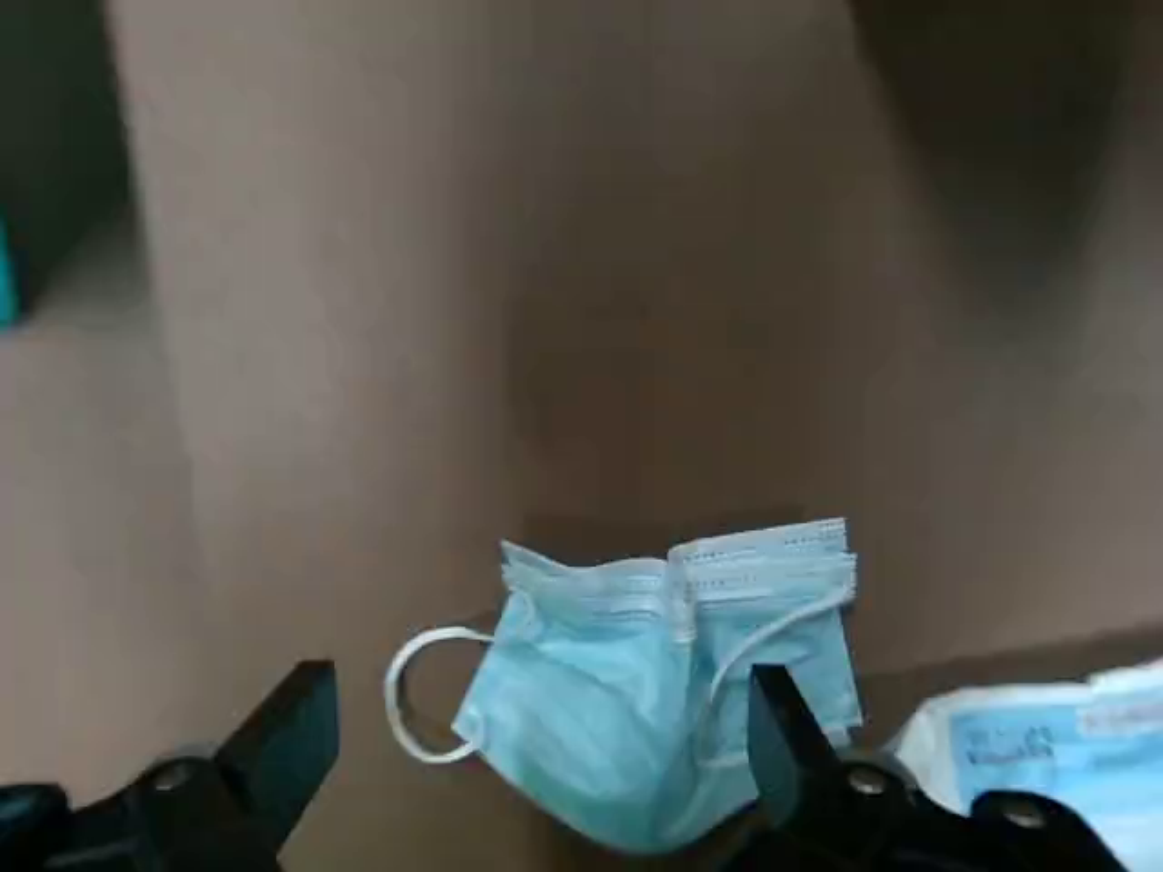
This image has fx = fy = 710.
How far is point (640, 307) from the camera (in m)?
0.218
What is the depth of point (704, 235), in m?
0.212
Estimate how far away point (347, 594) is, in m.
0.246
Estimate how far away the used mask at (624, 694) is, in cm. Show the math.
Actual size ≈ 16.8 cm
Edges: (387, 711), (852, 679)
Apparent size = √((852 − 387)² + (711 − 679)²) = 466 px
Distance = focal length × actual size ÷ apparent size = 710 × 16.8 ÷ 466 = 25.6 cm
